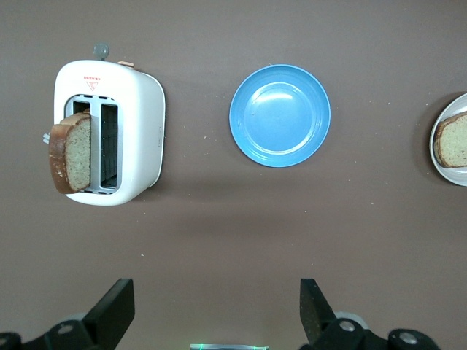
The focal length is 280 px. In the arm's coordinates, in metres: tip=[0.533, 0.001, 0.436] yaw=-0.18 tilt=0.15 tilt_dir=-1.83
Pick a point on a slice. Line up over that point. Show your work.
Slice: pixel (70, 135)
Where the gripper would land: (233, 157)
Error right in the picture ≈ -0.209 m
Error up in the picture ≈ 0.070 m
Picture right, in the arm's axes = (cos(yaw), sin(yaw)) = (cos(-0.18), sin(-0.18)) = (0.984, -0.179)
Picture up, in the arm's axes = (-sin(yaw), cos(yaw)) = (0.179, 0.984)
Move = error right × picture right + error up × picture up = -0.209 × (0.984, -0.179) + 0.070 × (0.179, 0.984) = (-0.193, 0.106) m
Target = tip + move = (0.533, 0.001) + (-0.193, 0.106) = (0.340, 0.107) m
Length of the move = √((-0.193)² + 0.106²) = 0.220 m
Lined up to begin with (within 0.02 m)? 0.220 ≥ 0.02, so no
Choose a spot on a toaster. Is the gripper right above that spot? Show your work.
Toaster: pixel (124, 98)
Where the gripper would land: (233, 157)
Error right in the picture ≈ -0.156 m
Error up in the picture ≈ 0.118 m
Picture right, in the arm's axes = (cos(yaw), sin(yaw)) = (cos(-0.18), sin(-0.18)) = (0.984, -0.179)
Picture up, in the arm's axes = (-sin(yaw), cos(yaw)) = (0.179, 0.984)
Move = error right × picture right + error up × picture up = -0.156 × (0.984, -0.179) + 0.118 × (0.179, 0.984) = (-0.132, 0.144) m
Target = tip + move = (0.533, 0.001) + (-0.132, 0.144) = (0.401, 0.145) m
Length of the move = √((-0.132)² + 0.144²) = 0.195 m
Lined up (within 0.02 m)? 0.195 ≥ 0.02, so no
